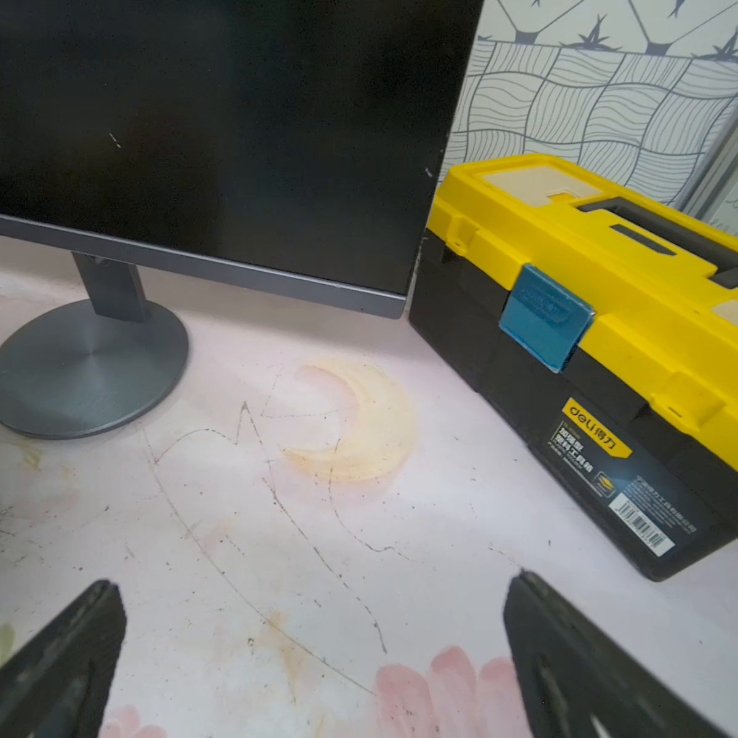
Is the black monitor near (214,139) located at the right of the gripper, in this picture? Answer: no
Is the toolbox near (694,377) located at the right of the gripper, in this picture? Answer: yes
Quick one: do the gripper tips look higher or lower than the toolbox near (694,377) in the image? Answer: lower
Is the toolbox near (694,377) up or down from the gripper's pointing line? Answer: down
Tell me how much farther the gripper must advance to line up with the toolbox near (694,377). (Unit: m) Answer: ~0.156m
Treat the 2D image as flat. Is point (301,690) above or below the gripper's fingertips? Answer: below
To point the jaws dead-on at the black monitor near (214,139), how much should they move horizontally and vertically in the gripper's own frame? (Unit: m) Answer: left 0.052m; up 0.088m
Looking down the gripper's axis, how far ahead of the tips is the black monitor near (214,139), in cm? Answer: ~18.2cm
